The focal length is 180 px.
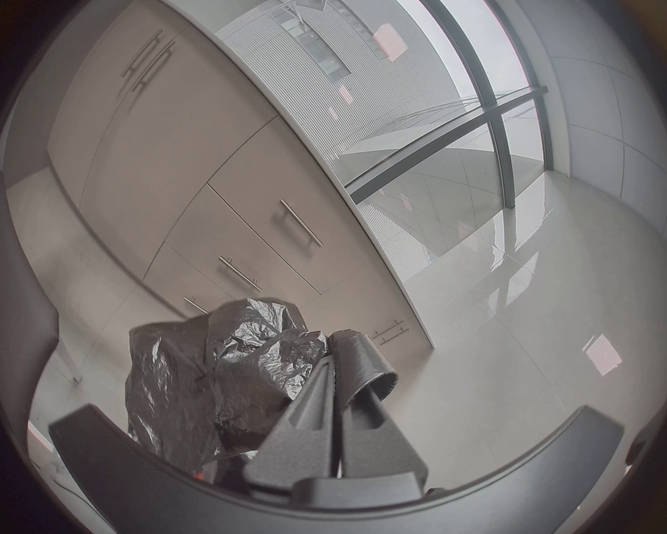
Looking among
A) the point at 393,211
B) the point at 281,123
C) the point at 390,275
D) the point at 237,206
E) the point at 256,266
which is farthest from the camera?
the point at 393,211

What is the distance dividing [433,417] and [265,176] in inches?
47.13

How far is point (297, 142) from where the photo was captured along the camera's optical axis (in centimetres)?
33.3

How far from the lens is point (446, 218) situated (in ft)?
3.56

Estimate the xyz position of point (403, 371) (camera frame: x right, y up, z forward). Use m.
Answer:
(0.412, -0.611, 0.941)

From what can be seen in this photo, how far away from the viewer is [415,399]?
0.79m

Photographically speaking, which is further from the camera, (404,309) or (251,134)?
(404,309)

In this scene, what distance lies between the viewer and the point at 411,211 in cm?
103.7

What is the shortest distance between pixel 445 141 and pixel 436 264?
87.1cm

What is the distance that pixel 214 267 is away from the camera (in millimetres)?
460

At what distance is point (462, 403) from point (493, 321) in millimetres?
475

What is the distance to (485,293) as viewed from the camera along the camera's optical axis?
0.91 m

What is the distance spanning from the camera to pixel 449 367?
0.80m

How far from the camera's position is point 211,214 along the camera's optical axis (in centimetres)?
38.0

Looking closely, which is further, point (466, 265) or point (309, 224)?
point (466, 265)

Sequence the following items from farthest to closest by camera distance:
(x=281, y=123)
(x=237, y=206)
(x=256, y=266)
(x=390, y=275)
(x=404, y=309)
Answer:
(x=404, y=309)
(x=390, y=275)
(x=256, y=266)
(x=237, y=206)
(x=281, y=123)

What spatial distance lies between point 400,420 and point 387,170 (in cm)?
128.9

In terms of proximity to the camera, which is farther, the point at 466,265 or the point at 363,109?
the point at 466,265

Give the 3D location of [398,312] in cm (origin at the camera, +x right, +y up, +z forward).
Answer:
(26.2, -17.8, 69.3)

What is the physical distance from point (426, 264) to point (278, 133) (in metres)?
1.33

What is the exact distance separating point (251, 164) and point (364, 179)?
2.085ft

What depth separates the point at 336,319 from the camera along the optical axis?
2.144 feet

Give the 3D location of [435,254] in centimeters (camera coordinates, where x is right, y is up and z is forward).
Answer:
(77.9, 10.6, 127.5)
